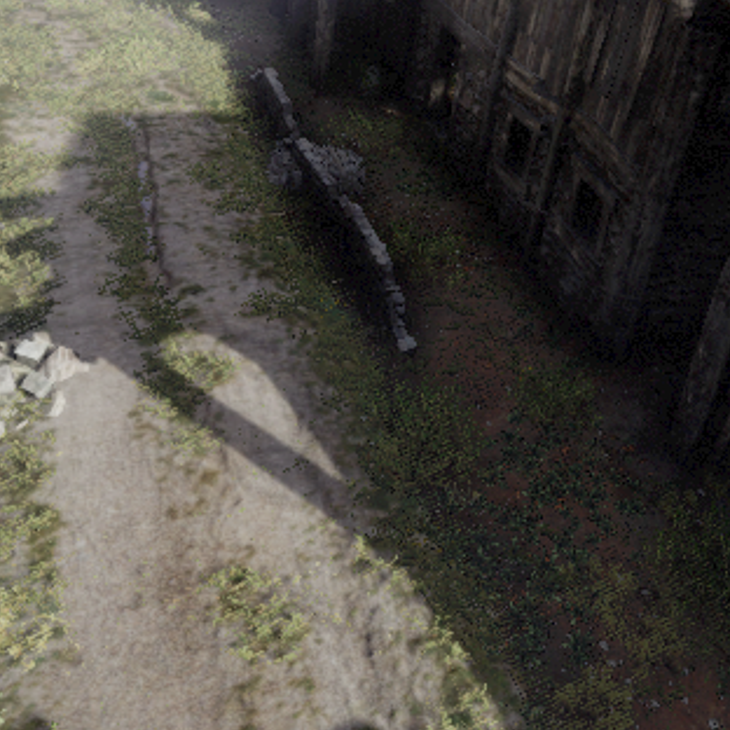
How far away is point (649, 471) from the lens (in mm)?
9837

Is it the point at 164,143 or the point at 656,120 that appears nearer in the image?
the point at 656,120

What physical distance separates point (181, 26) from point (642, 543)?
665 inches

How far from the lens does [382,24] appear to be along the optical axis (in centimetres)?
1913

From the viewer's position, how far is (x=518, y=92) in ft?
42.4

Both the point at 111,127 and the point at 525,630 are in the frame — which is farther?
the point at 111,127

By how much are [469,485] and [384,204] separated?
21.8 ft

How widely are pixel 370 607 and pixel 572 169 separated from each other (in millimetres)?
7426

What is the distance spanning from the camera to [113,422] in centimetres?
960

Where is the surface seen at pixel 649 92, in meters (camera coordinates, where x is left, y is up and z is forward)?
(-3.96, 3.80, 9.57)

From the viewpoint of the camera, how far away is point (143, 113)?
15604 millimetres

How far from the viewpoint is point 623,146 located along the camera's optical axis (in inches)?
403

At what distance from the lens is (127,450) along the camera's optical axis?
9301mm

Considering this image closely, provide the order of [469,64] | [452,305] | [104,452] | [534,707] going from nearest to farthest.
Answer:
[534,707]
[104,452]
[452,305]
[469,64]

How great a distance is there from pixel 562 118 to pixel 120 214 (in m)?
7.31

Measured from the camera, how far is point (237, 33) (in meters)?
19.5

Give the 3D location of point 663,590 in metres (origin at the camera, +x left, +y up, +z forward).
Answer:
(-3.41, -2.52, 8.35)

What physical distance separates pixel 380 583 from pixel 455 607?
2.71ft

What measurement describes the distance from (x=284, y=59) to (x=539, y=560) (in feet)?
48.1

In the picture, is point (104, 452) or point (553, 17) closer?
point (104, 452)

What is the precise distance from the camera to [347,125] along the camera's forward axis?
16.5 meters

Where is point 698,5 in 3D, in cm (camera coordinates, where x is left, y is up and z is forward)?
(-413, 446, 832)

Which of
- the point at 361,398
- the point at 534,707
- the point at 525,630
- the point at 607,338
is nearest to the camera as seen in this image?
the point at 534,707
